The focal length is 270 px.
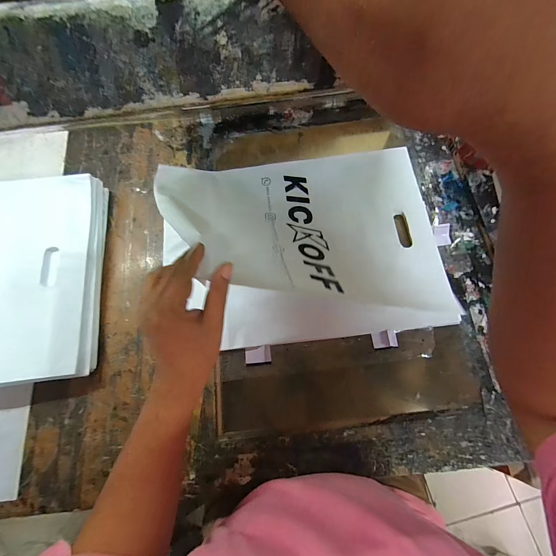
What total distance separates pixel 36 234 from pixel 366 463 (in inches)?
26.05

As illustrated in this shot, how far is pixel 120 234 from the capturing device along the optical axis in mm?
539

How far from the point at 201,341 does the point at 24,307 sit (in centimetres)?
38.4

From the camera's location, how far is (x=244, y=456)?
417mm

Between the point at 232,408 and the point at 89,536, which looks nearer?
the point at 89,536

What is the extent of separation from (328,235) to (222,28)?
1.383 feet

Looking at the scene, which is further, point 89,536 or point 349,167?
point 349,167

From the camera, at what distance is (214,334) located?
29.1 centimetres

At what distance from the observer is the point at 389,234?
507mm

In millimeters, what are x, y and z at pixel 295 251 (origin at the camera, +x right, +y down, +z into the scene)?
(30, -44, 455)

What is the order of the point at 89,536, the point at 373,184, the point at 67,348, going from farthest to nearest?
the point at 373,184
the point at 67,348
the point at 89,536

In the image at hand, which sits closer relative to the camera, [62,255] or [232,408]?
[62,255]

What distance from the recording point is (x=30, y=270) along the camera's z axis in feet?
1.50

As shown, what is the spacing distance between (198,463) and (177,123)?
0.67 metres

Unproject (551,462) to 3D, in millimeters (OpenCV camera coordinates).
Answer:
(186, 125, 187)

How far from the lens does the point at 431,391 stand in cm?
43.1

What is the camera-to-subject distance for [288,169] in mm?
564

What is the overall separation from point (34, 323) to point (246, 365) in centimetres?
35.1

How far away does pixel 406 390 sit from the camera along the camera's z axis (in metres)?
0.43

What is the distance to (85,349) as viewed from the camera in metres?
0.45

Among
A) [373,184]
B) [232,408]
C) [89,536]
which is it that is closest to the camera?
[89,536]

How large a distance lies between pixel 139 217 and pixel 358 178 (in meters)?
0.45

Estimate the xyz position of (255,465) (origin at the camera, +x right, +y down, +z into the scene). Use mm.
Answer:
(-33, 282, 412)
